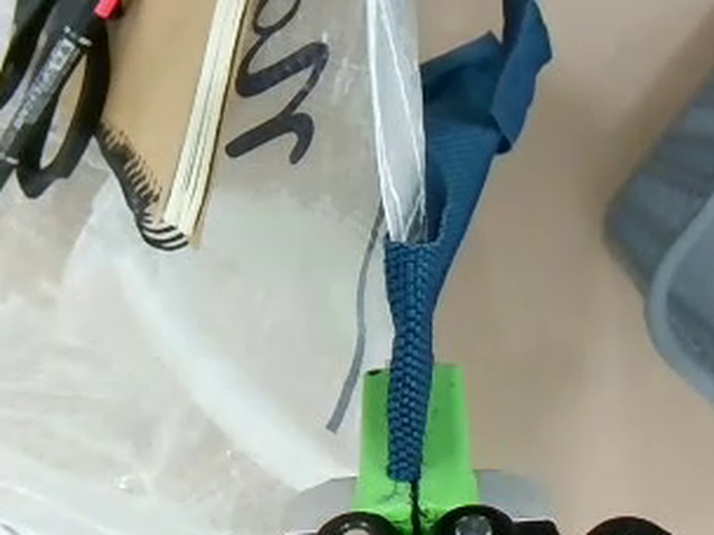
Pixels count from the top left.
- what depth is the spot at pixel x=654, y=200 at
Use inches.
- The depth is 11.1 in.
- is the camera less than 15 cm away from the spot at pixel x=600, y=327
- No.
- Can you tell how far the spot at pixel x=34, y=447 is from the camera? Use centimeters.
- 38.3 cm from the camera.
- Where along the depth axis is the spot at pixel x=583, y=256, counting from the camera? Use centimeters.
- Estimated at 34.6 cm.
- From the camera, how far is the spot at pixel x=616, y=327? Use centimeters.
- Maybe 34.7 cm.
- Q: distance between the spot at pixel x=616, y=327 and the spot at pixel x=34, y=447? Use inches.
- Approximately 10.7 in.
